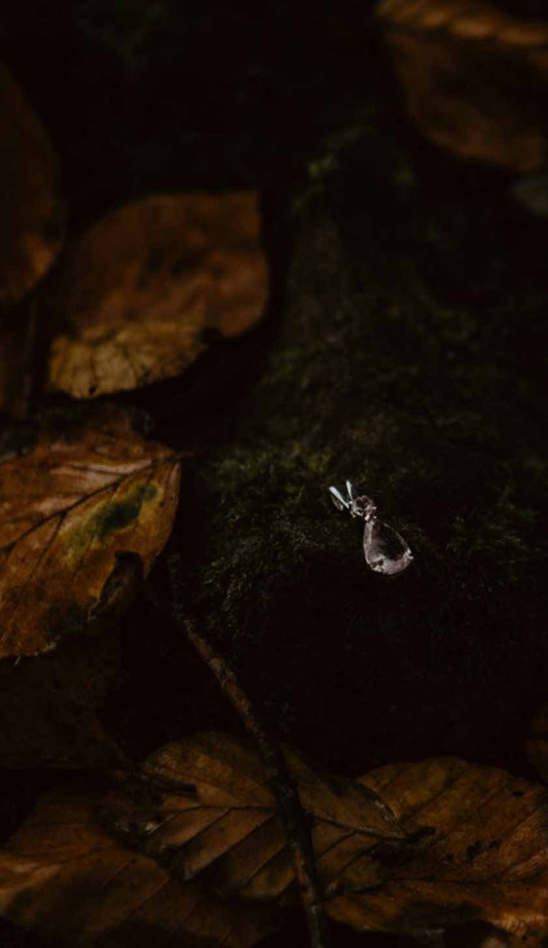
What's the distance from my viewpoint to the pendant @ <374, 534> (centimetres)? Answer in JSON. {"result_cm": 23.0}
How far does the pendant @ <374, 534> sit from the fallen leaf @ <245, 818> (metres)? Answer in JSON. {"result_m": 0.063}
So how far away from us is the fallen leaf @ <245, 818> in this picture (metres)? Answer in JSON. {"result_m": 0.215}
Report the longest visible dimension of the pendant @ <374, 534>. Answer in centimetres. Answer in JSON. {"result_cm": 2.2}
